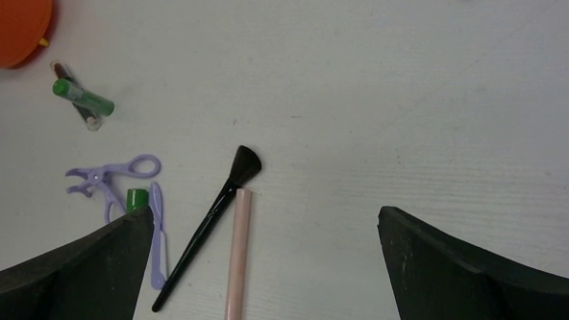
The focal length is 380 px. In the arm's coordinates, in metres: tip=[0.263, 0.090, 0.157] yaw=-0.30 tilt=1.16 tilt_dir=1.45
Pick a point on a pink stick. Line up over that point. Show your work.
Pink stick: at (236, 265)
Going straight down, the gripper lands at: (348, 241)
Error right in the picture: about -0.094 m
Error up in the picture: about -0.018 m
Picture right, in the arm's axes = (cos(yaw), sin(yaw)) = (cos(-0.30), sin(-0.30)) = (0.955, -0.296)
Picture up, in the arm's axes = (-sin(yaw), cos(yaw)) = (0.296, 0.955)
Move = error right * picture right + error up * picture up = -0.094 * (0.955, -0.296) + (-0.018) * (0.296, 0.955) = (-0.095, 0.011) m
Target = tip + move = (0.263, 0.090) + (-0.095, 0.011) = (0.168, 0.101) m
Distance to move = sqrt((-0.095)^2 + 0.011^2) = 0.096 m
Already lined up (within 0.02 m)? 0.096 >= 0.02, so no
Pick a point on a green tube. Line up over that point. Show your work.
Green tube: at (136, 200)
Going straight down, the gripper lands at: (348, 241)
Error right in the picture: about -0.200 m
Error up in the picture: about 0.045 m
Picture right, in the arm's axes = (cos(yaw), sin(yaw)) = (cos(-0.30), sin(-0.30)) = (0.955, -0.296)
Picture up, in the arm's axes = (-sin(yaw), cos(yaw)) = (0.296, 0.955)
Move = error right * picture right + error up * picture up = -0.200 * (0.955, -0.296) + 0.045 * (0.296, 0.955) = (-0.178, 0.102) m
Target = tip + move = (0.263, 0.090) + (-0.178, 0.102) = (0.085, 0.192) m
Distance to move = sqrt((-0.178)^2 + 0.102^2) = 0.205 m
Already lined up (within 0.02 m)? 0.205 >= 0.02, so no
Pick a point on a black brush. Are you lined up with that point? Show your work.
Black brush: at (208, 224)
Going straight down, the gripper lands at: (348, 241)
Error right in the picture: about -0.123 m
Error up in the picture: about 0.019 m
Picture right, in the arm's axes = (cos(yaw), sin(yaw)) = (cos(-0.30), sin(-0.30)) = (0.955, -0.296)
Picture up, in the arm's axes = (-sin(yaw), cos(yaw)) = (0.296, 0.955)
Move = error right * picture right + error up * picture up = -0.123 * (0.955, -0.296) + 0.019 * (0.296, 0.955) = (-0.112, 0.055) m
Target = tip + move = (0.263, 0.090) + (-0.112, 0.055) = (0.151, 0.145) m
Distance to move = sqrt((-0.112)^2 + 0.055^2) = 0.125 m
Lined up (within 0.02 m)? 0.125 >= 0.02, so no
